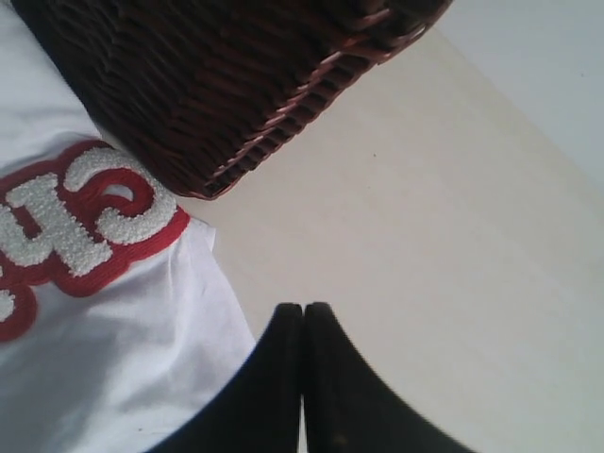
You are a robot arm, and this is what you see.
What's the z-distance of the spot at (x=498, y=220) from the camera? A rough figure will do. ~486 millimetres.
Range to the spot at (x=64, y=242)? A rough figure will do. ~284 millimetres.
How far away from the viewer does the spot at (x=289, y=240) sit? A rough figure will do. ~363 millimetres.
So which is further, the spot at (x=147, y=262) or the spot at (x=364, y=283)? The spot at (x=364, y=283).
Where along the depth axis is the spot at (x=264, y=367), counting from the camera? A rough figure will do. ~85 millimetres.
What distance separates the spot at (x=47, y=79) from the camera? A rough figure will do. ~292 millimetres.
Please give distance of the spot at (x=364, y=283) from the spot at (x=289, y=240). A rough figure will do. ~76 millimetres.
